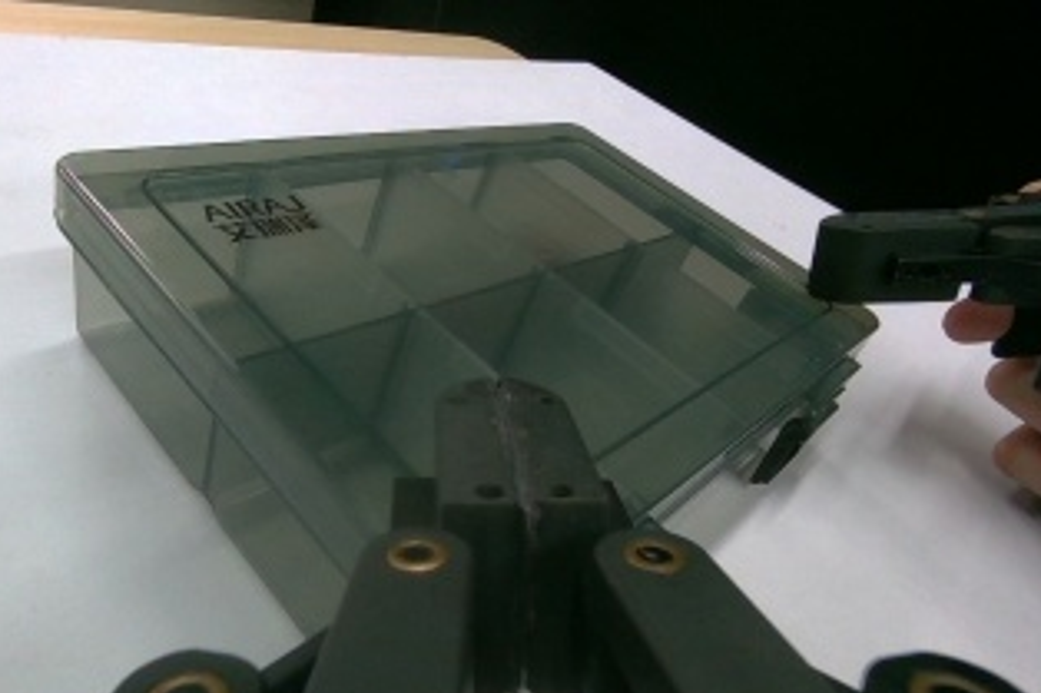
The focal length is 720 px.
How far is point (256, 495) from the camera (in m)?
0.14
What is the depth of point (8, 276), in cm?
18.7
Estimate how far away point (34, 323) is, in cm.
17.8
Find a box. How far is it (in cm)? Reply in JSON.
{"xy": [319, 276], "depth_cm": 15.9}
